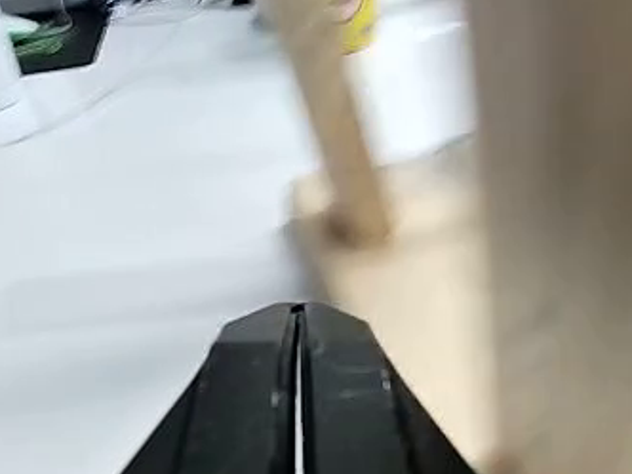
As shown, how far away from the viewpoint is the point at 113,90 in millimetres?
507

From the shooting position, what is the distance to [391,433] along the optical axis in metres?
0.06

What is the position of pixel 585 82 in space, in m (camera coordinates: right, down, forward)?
(0.028, -0.016, 0.063)

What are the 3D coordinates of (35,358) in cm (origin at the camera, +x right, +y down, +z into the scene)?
(-11.5, 5.0, 22.8)

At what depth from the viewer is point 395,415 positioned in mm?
65

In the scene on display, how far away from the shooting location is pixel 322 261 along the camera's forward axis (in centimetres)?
26.2

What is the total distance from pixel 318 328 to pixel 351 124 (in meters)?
0.15

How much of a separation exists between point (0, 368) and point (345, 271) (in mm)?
148

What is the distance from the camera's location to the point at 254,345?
0.08 metres

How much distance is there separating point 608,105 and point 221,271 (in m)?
0.22

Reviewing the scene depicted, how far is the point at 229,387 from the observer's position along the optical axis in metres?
0.07

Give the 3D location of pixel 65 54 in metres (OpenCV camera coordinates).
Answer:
(-0.263, -0.191, 0.610)

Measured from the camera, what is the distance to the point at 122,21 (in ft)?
2.37

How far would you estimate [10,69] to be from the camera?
0.50 m

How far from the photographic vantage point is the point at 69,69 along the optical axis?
576 millimetres
